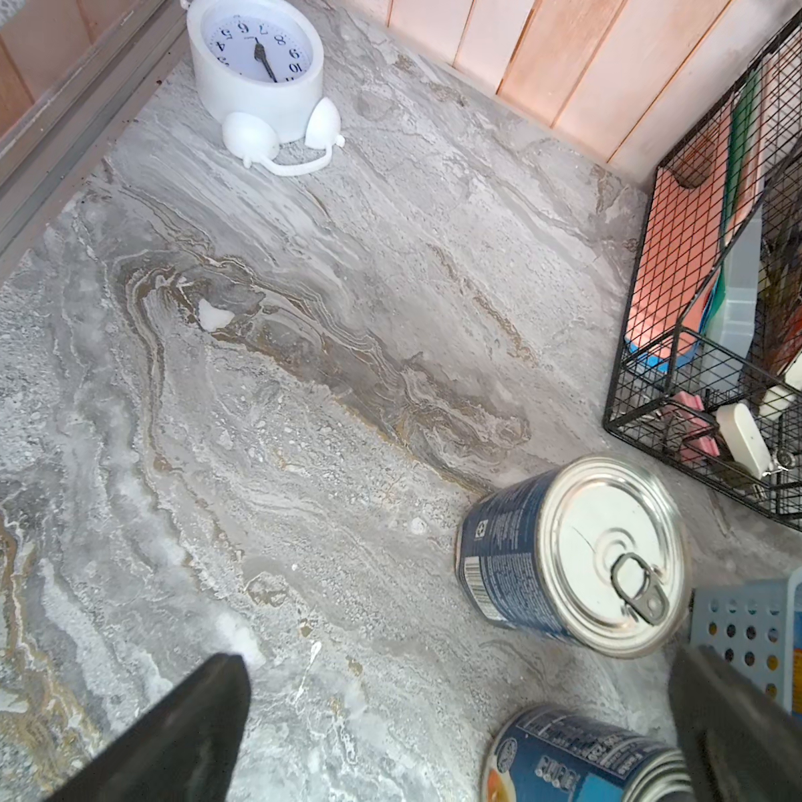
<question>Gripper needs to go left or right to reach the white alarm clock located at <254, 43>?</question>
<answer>Left</answer>
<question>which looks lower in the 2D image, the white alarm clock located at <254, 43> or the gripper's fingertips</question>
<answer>The gripper's fingertips</answer>
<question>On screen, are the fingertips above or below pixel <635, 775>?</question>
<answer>Above</answer>
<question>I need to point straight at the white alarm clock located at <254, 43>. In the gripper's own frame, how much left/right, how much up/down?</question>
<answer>14.2 cm to the left, 16.1 cm up</answer>
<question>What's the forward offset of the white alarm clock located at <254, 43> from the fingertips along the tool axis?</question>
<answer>32.6 cm</answer>
